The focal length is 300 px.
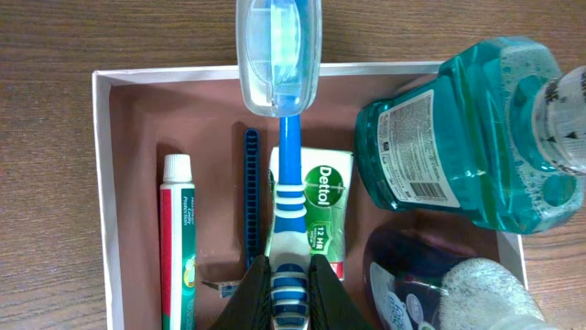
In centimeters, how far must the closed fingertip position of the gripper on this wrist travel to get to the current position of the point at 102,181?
8.5

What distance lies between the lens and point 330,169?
0.199 m

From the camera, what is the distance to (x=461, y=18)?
26.2 cm

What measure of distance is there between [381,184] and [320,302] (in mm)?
148

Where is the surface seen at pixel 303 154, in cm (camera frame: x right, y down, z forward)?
(0.6, -0.7, 19.8)

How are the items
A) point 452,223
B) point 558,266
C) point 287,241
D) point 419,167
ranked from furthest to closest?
point 558,266 → point 452,223 → point 419,167 → point 287,241

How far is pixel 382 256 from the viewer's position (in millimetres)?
205

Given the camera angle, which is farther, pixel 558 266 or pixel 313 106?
pixel 558 266

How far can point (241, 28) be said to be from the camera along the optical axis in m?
0.084

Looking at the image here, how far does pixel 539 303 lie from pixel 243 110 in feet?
0.996

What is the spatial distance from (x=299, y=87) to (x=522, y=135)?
0.077m

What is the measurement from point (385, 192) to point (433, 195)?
48 millimetres

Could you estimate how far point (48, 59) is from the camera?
19.9cm

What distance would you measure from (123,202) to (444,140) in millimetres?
149

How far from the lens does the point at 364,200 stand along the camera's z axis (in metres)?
0.235

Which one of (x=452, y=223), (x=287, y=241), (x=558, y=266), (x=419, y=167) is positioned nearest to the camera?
(x=287, y=241)

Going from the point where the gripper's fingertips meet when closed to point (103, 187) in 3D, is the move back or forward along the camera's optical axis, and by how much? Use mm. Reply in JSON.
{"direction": "forward", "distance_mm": 25}

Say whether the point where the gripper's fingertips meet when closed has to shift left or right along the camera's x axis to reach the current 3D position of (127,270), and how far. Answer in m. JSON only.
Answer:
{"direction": "left", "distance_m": 0.076}

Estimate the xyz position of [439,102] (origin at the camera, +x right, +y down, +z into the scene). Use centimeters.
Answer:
(6.7, -2.9, 13.6)

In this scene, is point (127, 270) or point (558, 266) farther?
point (558, 266)

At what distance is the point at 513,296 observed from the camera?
13.3cm

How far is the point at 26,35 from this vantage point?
0.197 metres

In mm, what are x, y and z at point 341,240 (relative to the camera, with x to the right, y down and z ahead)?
(32, 50, 200)

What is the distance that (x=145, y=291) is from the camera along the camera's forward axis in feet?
0.522

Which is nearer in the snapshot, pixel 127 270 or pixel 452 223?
pixel 127 270

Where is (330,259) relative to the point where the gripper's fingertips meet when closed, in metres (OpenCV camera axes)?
(0.025, 0.028, 0.100)

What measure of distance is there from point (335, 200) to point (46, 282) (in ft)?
0.640
